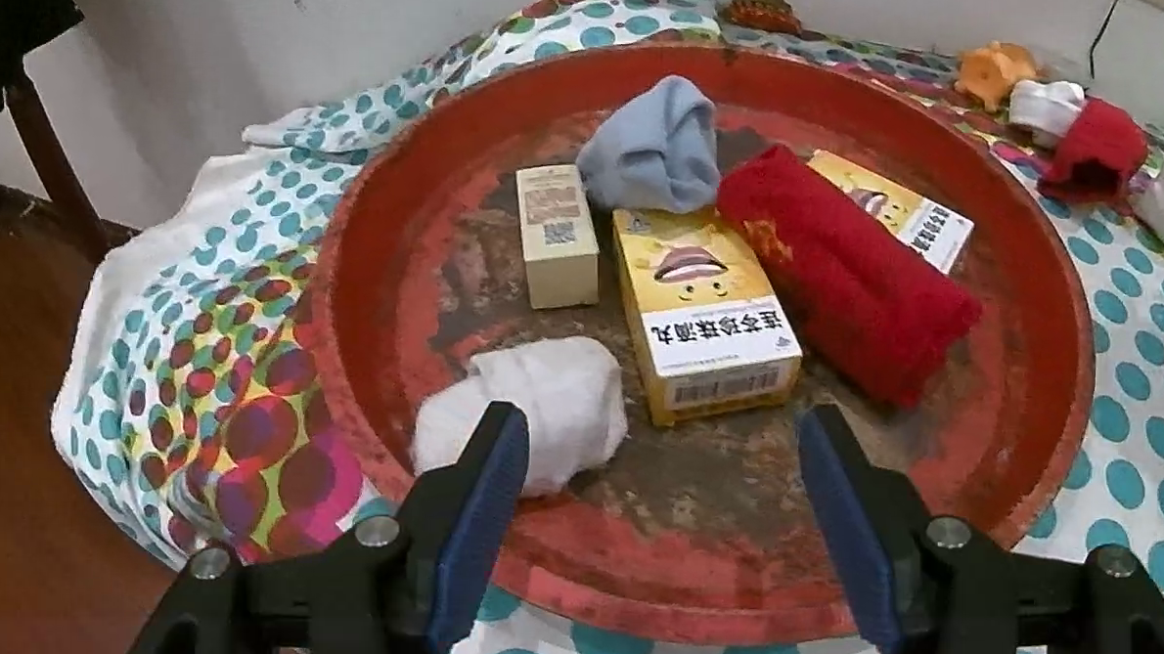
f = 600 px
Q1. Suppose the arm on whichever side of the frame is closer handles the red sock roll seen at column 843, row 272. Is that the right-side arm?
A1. yes

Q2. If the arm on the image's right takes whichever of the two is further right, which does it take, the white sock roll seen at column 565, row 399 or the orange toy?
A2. the orange toy

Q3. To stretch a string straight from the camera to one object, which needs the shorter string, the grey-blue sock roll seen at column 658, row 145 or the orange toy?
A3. the grey-blue sock roll

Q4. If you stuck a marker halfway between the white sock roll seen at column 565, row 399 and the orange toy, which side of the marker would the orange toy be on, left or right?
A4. right

